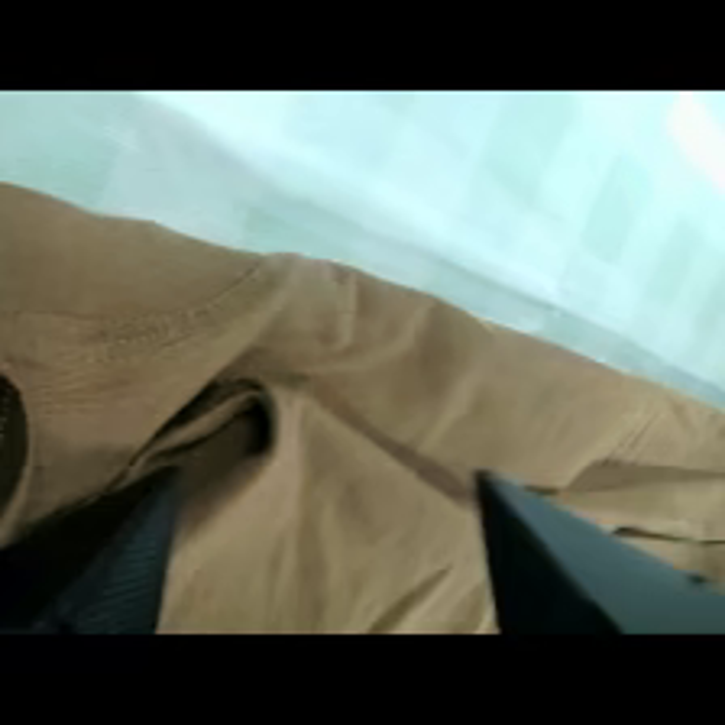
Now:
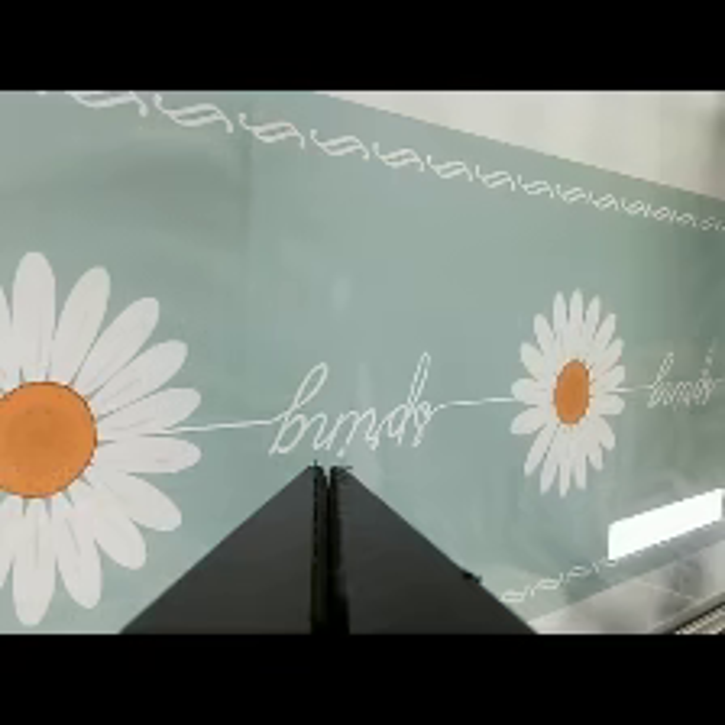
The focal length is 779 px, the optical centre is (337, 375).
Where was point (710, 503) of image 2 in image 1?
out of view
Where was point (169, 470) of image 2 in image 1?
out of view
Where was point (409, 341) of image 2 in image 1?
out of view
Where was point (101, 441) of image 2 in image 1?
out of view
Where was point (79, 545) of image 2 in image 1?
out of view
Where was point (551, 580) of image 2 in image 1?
out of view
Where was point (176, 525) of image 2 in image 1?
out of view
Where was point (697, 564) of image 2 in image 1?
out of view
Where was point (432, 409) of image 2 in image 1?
out of view
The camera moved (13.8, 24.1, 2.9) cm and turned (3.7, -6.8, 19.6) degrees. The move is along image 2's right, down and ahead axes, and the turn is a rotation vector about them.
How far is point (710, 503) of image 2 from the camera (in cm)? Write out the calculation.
Same point in image 1: out of view, so can't triangulate
Depth by eye ≈ 60.1 cm
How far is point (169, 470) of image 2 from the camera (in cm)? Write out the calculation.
Same point in image 1: out of view, so can't triangulate
Depth by eye ≈ 28.9 cm
